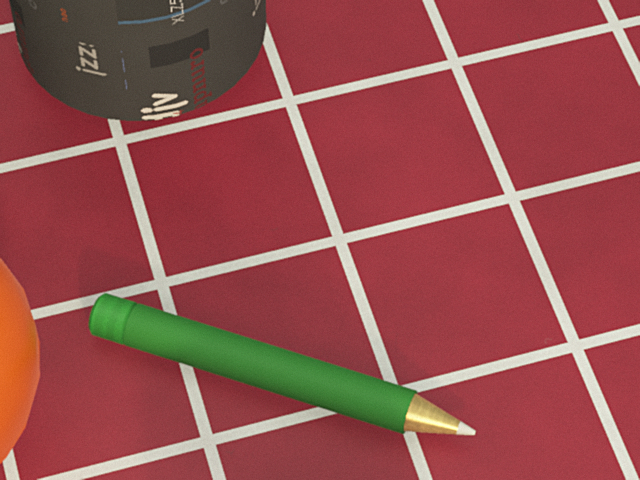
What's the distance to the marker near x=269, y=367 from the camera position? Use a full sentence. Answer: The camera is separated from the marker near x=269, y=367 by 51.3 cm.
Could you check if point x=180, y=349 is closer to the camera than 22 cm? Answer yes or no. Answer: No
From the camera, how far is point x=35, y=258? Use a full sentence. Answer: Relative to the camera, point x=35, y=258 sits at a depth of 54.6 cm.
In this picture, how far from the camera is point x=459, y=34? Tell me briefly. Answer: The camera depth at point x=459, y=34 is 59.1 cm.
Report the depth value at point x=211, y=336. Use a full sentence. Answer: In this image, the depth of point x=211, y=336 is roughly 51.8 cm.
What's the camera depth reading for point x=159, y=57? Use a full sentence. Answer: From the look of it, point x=159, y=57 is 54.3 cm from the camera.
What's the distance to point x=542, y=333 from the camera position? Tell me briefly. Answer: Point x=542, y=333 sits 53.2 cm from the camera.
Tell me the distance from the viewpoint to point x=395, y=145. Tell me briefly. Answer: The z-distance from the camera to point x=395, y=145 is 56.8 cm.
